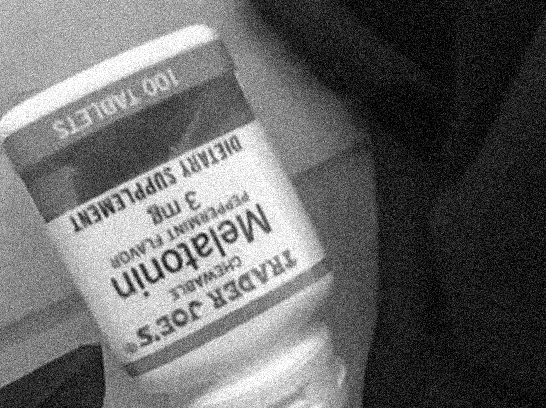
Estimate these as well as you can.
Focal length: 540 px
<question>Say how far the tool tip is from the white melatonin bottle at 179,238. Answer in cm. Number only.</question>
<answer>3.0</answer>
